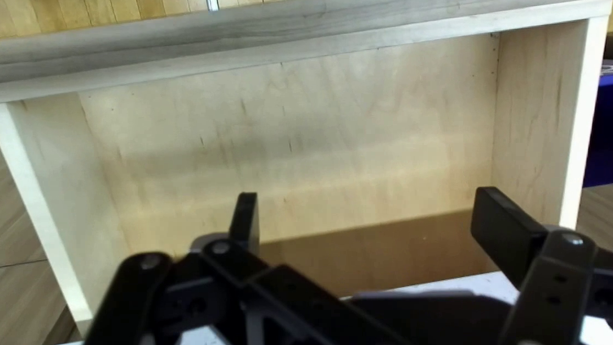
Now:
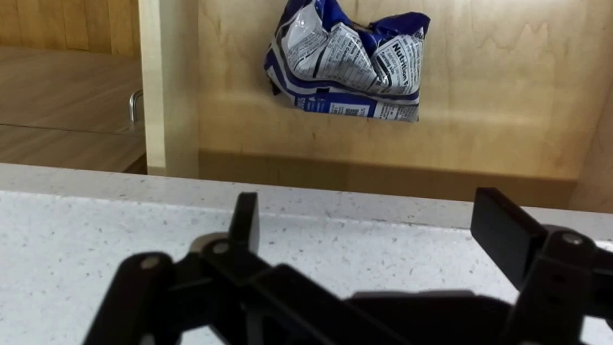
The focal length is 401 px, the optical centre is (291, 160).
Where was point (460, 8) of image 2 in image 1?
[338, 87]
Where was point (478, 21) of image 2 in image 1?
[359, 94]
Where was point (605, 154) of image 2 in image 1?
[502, 183]
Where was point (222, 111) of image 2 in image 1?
[145, 225]
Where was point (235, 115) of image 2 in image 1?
[159, 225]
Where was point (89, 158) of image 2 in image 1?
[27, 302]
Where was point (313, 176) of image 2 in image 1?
hidden
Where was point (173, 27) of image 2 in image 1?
[65, 188]
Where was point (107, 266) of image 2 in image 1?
out of view
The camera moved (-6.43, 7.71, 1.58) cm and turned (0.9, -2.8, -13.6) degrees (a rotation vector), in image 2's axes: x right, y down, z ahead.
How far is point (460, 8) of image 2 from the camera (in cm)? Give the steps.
Same point in image 1: (338, 87)
Lens distortion: small
Without the rotation = (338, 87) rotated by (-0.9, 2.8, 13.6) degrees = (373, 108)
Disparity in y = 108 − 8 = 100 px
Pixels from centre = 108 − 160 = -52 px
Depth = (focal length × move down − pixels from centre × move ahead) ÷ disparity = (401 × 7.71 − (-52) × 1.58) ÷ 100 = (3091.71 − (-82.16)) ÷ 100 = 3173.87 ÷ 100 = 31.7 cm
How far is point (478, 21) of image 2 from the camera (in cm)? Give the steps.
Same point in image 1: (359, 94)
Lens distortion: small
Without the rotation = (359, 94) rotated by (-0.9, 2.8, 13.6) degrees = (392, 120)
Disparity in y = 120 − 21 = 99 px
Pixels from centre = 120 − 160 = -40 px
Depth = (focal length × move down − pixels from centre × move ahead) ÷ disparity = (401 × 7.71 − (-40) × 1.58) ÷ 99 = (3091.71 − (-63.2)) ÷ 99 = 3154.91 ÷ 99 = 31.9 cm
